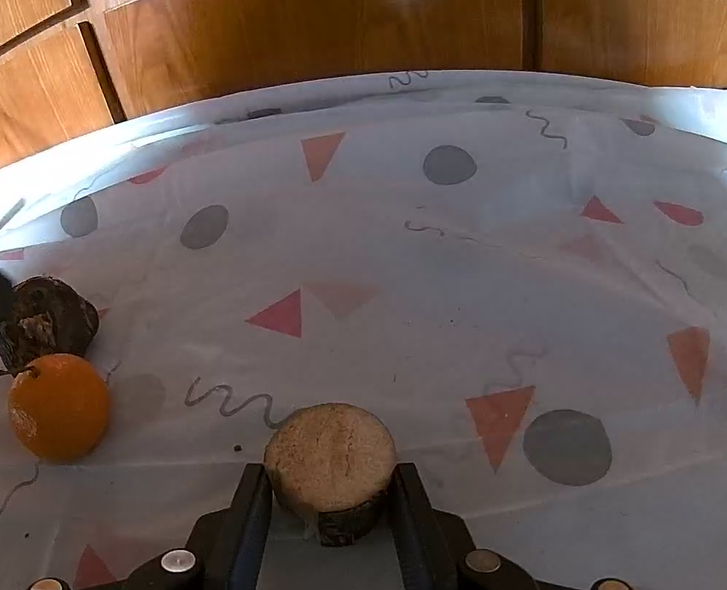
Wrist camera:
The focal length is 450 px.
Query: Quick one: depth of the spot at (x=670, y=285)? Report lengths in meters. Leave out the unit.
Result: 0.174
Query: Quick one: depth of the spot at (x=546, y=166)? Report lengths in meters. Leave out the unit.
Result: 0.233
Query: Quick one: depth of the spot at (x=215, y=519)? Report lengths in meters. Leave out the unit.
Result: 0.086
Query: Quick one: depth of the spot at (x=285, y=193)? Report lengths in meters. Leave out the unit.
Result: 0.241
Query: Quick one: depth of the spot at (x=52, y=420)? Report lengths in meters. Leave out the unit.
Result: 0.118
